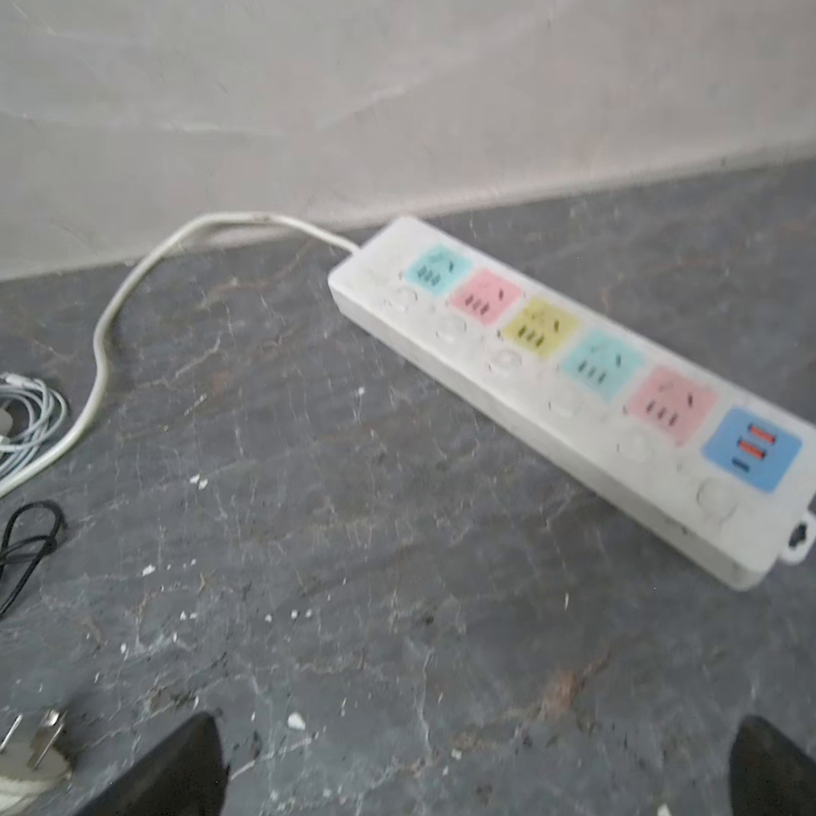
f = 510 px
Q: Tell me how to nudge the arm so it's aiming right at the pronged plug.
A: 0.206 metres left and 0.131 metres down.
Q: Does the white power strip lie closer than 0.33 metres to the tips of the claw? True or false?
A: true
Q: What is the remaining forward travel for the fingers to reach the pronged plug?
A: Around 0.078 metres forward.
